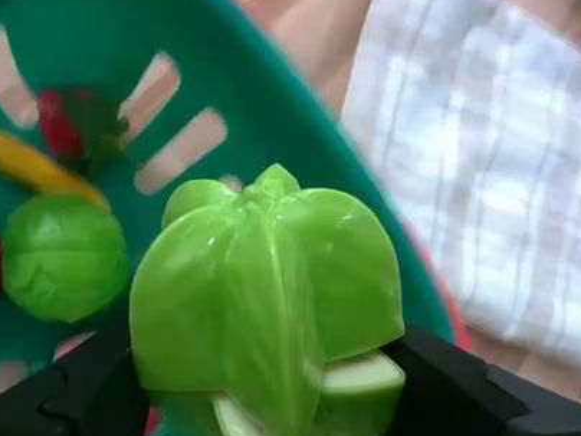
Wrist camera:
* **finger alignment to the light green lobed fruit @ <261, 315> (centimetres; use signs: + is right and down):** (-0.4, -2.0)
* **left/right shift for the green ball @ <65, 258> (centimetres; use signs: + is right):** -6.9
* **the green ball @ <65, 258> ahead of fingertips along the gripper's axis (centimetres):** 6.5
